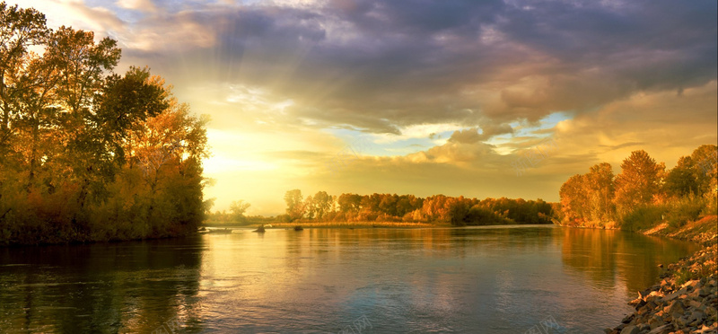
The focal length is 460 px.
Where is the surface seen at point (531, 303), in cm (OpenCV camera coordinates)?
(691, 547, 1841)

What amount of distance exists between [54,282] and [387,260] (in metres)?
21.2

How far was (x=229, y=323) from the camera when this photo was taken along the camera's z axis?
1494 cm

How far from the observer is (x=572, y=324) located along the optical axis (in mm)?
15180

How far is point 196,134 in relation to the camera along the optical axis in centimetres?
7225

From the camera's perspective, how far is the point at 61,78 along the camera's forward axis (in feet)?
159

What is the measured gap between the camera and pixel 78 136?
47.8m

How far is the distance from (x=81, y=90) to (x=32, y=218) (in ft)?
47.7

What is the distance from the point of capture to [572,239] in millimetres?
70250

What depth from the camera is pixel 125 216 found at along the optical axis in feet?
197

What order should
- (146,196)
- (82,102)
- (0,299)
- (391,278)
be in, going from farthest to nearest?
(146,196) > (82,102) > (391,278) > (0,299)

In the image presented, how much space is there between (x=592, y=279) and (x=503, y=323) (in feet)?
41.6

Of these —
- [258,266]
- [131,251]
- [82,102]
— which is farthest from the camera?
[82,102]

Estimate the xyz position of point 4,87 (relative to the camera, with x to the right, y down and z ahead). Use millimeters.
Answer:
(-34645, -7772, 45031)

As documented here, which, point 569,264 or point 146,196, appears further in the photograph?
point 146,196

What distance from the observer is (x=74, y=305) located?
1753 cm

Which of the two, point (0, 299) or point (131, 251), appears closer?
point (0, 299)

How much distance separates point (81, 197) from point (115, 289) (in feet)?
125

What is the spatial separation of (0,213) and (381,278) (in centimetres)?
4175

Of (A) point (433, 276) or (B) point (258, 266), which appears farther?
(B) point (258, 266)

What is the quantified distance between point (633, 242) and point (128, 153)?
222 ft

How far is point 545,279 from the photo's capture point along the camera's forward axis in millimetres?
25078

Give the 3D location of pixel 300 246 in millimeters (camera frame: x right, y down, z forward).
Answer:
(-6754, 9126, 52875)
